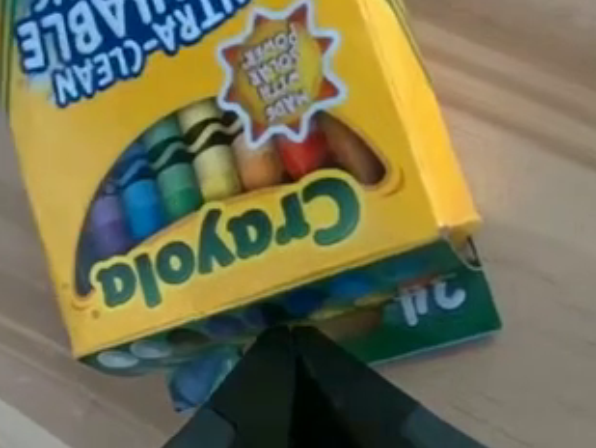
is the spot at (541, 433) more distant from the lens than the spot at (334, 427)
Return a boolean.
true

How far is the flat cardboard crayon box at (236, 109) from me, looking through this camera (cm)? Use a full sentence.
The range from the camera to the flat cardboard crayon box at (236, 109) is 9.7 cm.

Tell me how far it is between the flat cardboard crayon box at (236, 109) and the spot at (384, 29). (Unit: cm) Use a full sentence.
In the real scene, the flat cardboard crayon box at (236, 109) and the spot at (384, 29) are separated by 2.5 cm, point to point.

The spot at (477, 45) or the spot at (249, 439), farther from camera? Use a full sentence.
Of the spot at (477, 45) and the spot at (249, 439), the one farther from the camera is the spot at (477, 45).

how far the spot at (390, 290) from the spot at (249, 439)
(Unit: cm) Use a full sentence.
In the real scene, the spot at (390, 290) and the spot at (249, 439) are separated by 4.7 cm, point to point.

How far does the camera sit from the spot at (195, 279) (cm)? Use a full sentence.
The spot at (195, 279) lies at roughly 9.8 cm from the camera.

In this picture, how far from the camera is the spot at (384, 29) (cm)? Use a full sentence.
The distance from the camera to the spot at (384, 29) comes out to 9.3 cm.

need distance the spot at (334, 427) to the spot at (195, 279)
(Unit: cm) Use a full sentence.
The distance separating the spot at (334, 427) and the spot at (195, 279) is roughly 3.6 cm.

